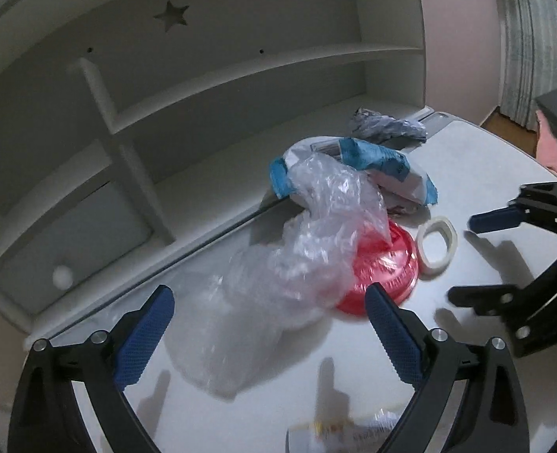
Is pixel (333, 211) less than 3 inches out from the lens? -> No.
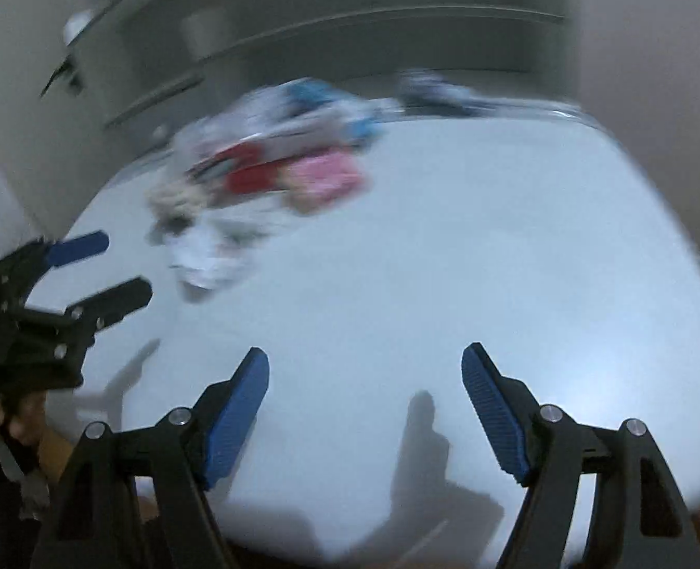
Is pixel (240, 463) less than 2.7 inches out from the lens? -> No.
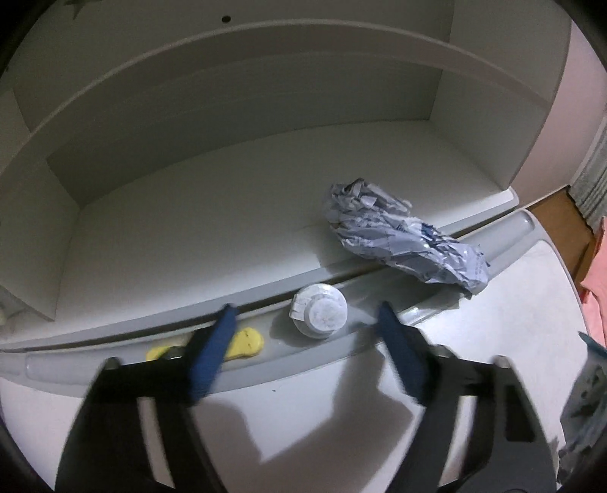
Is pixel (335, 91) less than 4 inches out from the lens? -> No.
